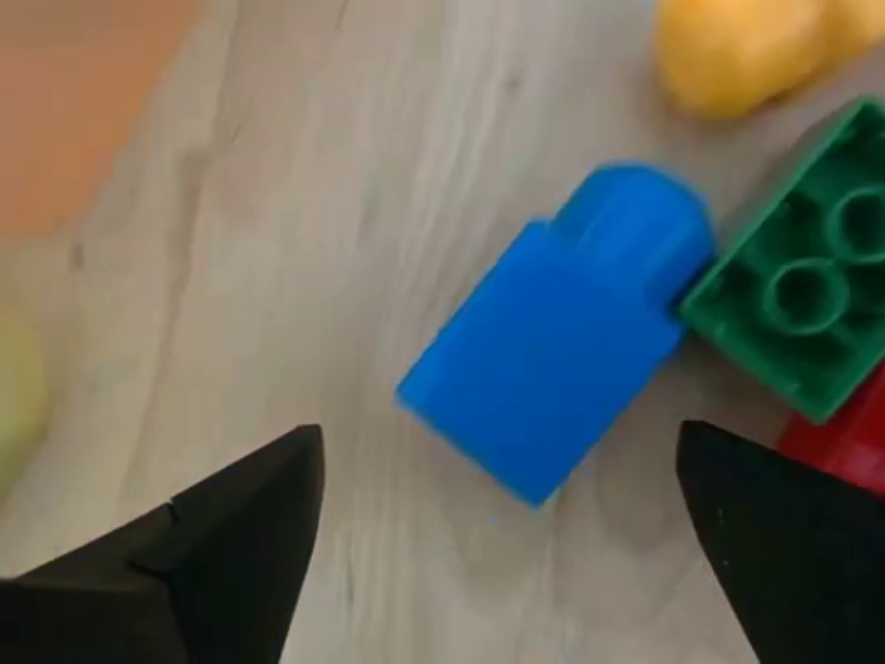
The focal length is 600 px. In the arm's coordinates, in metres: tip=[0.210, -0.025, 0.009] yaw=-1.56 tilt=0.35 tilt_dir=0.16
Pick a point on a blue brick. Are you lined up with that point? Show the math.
Blue brick: at (557, 360)
Going straight down, the gripper lands at: (497, 442)
Error right in the picture ≈ 0.010 m
Error up in the picture ≈ 0.015 m
Picture right, in the arm's axes = (cos(yaw), sin(yaw)) = (cos(-1.56), sin(-1.56)) = (0.011, -1.000)
Picture up, in the arm's axes = (-sin(yaw), cos(yaw)) = (1.000, 0.011)
Move = error right × picture right + error up × picture up = 0.010 × (0.011, -1.000) + 0.015 × (1.000, 0.011) = (0.015, -0.010) m
Target = tip + move = (0.210, -0.025) + (0.015, -0.010) = (0.225, -0.035) m
Length of the move = √(0.015² + (-0.010)²) = 0.018 m
Lined up (within 0.02 m)? 0.018 < 0.02, so yes
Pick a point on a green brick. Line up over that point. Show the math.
Green brick: at (836, 259)
Going straight down, the gripper lands at: (497, 442)
Error right in the picture ≈ 0.059 m
Error up in the picture ≈ 0.032 m
Picture right, in the arm's axes = (cos(yaw), sin(yaw)) = (cos(-1.56), sin(-1.56)) = (0.011, -1.000)
Picture up, in the arm's axes = (-sin(yaw), cos(yaw)) = (1.000, 0.011)
Move = error right × picture right + error up × picture up = 0.059 × (0.011, -1.000) + 0.032 × (1.000, 0.011) = (0.033, -0.059) m
Target = tip + move = (0.210, -0.025) + (0.033, -0.059) = (0.243, -0.084) m
Length of the move = √(0.033² + (-0.059)²) = 0.068 m
Lined up to begin with (within 0.02 m)? 0.068 ≥ 0.02, so no
